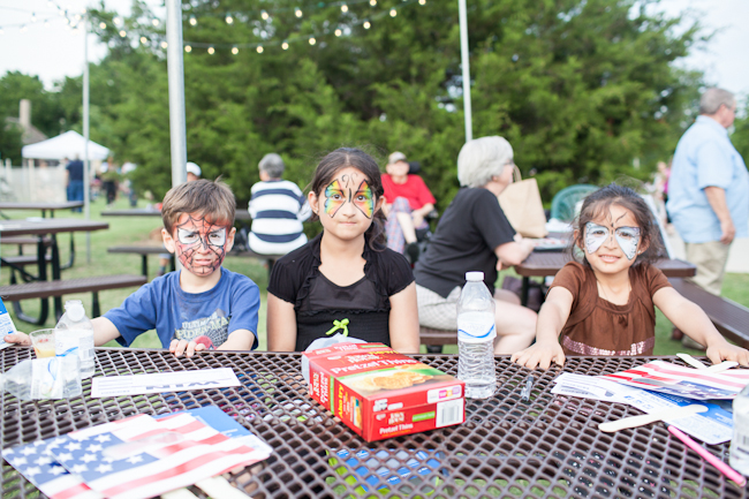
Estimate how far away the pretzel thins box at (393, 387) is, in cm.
108.6
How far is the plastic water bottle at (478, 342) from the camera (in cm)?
136.9
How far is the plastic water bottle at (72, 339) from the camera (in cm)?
141.8
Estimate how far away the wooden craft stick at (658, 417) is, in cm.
114.1
